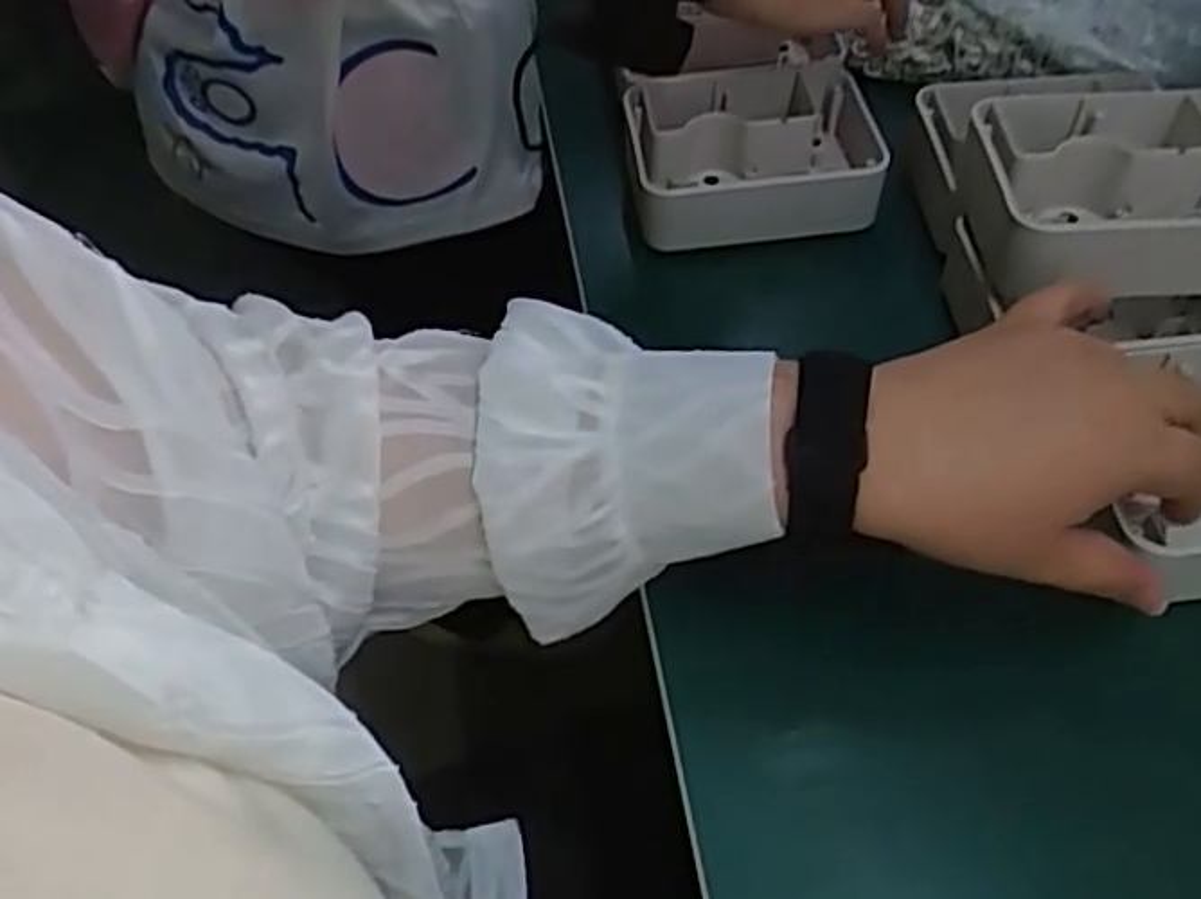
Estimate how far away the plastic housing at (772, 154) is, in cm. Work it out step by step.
Edge pixels: (628, 166), (884, 140)
Real size ~ 14.1 cm
Size in pixels = sqrt((884 - 628)**2 + (166 - 140)**2) = 257 px
Focal length ~ 1030 px
Depth = focal length * real size / size in pixels = 1030 * 14.1 / 257 = 56.5 cm
